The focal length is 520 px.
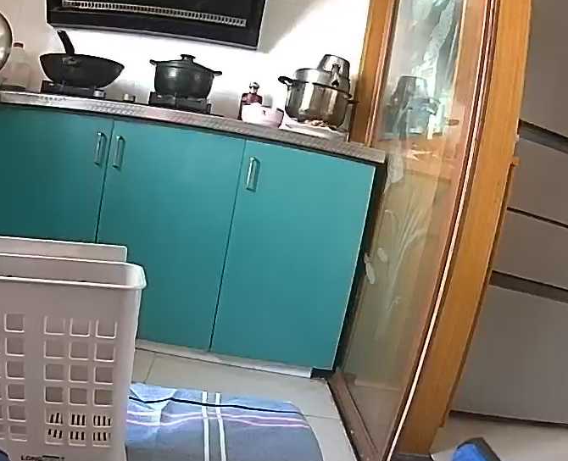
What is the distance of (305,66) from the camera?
2065 mm

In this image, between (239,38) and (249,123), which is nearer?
(249,123)

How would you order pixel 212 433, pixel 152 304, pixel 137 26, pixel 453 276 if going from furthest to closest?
pixel 137 26 > pixel 152 304 > pixel 453 276 > pixel 212 433

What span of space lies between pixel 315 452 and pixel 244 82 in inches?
71.16

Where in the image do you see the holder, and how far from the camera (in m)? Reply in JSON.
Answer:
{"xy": [40, 368], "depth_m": 0.311}

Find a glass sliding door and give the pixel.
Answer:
(438, 130)

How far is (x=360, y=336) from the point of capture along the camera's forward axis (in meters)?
1.58

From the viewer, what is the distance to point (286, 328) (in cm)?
170.6

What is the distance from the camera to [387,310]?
1399 mm

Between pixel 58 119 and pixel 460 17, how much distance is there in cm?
120.8

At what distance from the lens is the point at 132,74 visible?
76.50 inches

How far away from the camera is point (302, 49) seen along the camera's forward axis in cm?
206.0

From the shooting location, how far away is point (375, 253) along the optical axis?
1.60 m

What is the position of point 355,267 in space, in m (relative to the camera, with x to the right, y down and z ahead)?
(0.234, 0.117, 1.700)

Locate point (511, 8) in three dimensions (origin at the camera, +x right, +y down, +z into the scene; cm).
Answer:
(57.0, -56.6, 113.5)

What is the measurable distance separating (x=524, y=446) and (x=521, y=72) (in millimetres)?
1166

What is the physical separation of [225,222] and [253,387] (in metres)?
0.53

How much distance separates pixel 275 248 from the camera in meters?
1.66

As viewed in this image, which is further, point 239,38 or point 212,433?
point 239,38
